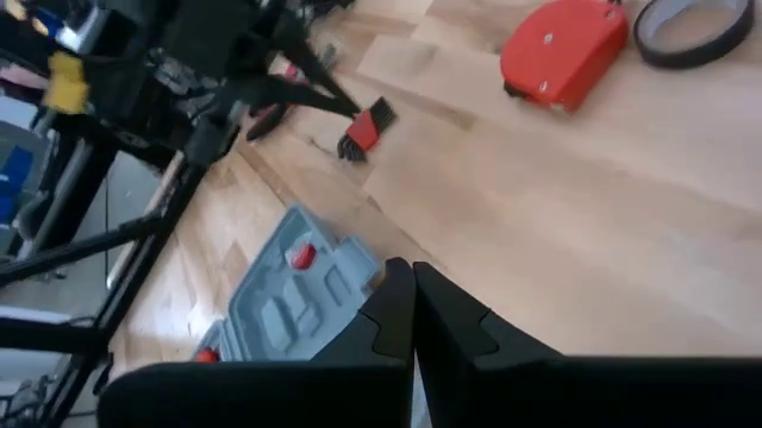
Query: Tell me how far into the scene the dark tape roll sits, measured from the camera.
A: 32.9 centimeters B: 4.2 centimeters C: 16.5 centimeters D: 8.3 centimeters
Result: C: 16.5 centimeters
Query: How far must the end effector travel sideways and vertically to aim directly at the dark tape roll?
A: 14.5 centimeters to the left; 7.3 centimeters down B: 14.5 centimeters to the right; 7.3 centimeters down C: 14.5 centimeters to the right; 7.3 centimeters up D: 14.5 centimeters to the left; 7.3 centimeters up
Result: C: 14.5 centimeters to the right; 7.3 centimeters up
